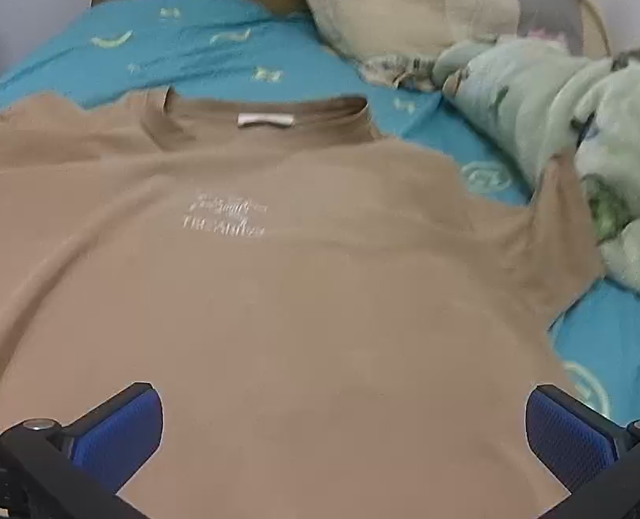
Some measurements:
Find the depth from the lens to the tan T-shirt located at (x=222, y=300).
Maybe 36.8 centimeters.
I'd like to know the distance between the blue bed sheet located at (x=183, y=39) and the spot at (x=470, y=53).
41.3 centimeters
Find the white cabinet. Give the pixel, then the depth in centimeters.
I can't tell, because I don't see any white cabinet.
